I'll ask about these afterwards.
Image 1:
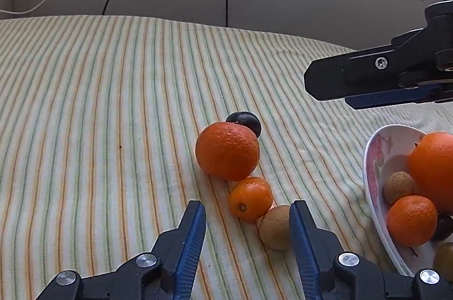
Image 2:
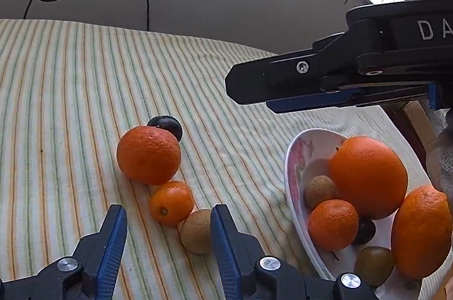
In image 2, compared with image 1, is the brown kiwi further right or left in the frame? left
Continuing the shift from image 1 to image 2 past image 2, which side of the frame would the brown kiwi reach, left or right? left
